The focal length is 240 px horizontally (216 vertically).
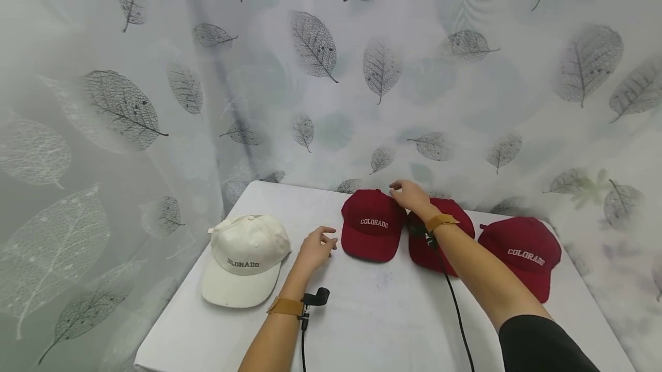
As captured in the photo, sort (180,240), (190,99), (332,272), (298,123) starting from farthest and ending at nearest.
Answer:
(298,123), (332,272), (180,240), (190,99)

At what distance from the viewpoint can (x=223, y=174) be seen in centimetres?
80.0

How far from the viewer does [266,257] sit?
0.576 metres

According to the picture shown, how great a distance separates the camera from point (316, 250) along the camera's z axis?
0.548 metres

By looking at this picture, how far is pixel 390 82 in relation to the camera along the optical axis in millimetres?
588

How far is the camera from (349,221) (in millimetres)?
737

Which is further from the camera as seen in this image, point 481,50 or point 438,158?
point 438,158

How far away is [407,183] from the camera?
2.117ft

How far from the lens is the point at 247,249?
0.539m

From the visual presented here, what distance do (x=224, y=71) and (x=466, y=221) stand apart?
2.636 feet

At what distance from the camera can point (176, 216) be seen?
0.535 m

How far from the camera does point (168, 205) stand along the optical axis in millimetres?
490

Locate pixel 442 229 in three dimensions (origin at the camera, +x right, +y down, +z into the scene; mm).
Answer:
(232, 98, 500)

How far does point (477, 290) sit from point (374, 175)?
479mm

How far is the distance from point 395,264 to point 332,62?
0.601 meters

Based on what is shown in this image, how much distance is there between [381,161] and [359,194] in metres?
0.130

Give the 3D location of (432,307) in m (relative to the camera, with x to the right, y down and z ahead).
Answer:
(0.243, 0.317, 0.575)

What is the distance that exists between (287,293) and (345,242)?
0.270 m

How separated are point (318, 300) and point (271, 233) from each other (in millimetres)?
197

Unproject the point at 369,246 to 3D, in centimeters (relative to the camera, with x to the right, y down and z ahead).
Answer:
(11.3, 19.0, 68.4)

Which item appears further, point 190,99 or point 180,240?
point 180,240

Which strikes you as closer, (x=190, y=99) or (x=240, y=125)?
(x=190, y=99)

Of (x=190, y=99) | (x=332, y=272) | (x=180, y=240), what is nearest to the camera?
(x=190, y=99)
